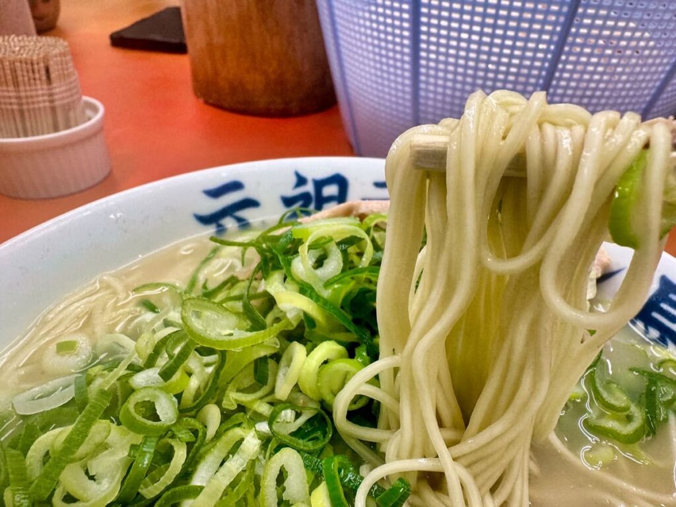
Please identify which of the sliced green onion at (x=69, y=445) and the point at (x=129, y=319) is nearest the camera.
The sliced green onion at (x=69, y=445)

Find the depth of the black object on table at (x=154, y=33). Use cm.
54.4 centimeters

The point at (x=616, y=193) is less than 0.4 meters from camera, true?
Yes

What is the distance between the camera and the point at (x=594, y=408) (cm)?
27.0 centimeters

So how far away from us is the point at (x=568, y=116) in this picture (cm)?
21.3 centimeters

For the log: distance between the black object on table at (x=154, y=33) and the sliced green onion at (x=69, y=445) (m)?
0.387 meters

